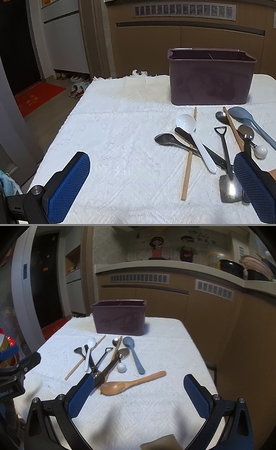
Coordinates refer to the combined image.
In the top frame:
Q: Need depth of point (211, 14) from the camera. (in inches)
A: About 26.7 in
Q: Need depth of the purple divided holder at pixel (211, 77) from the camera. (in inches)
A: About 12.3 in
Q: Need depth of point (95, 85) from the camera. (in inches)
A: About 19.7 in
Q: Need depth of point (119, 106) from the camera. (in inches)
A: About 15.3 in
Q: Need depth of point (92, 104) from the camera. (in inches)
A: About 16.3 in
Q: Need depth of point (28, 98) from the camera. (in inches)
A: About 68.7 in
